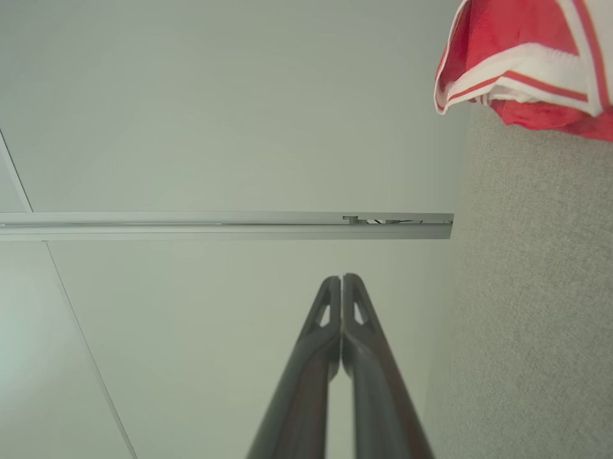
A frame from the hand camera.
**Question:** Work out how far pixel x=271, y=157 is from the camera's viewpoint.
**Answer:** 28.5 in

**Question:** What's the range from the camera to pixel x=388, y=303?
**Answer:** 32.4 in

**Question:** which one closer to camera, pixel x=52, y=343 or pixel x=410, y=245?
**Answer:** pixel x=410, y=245

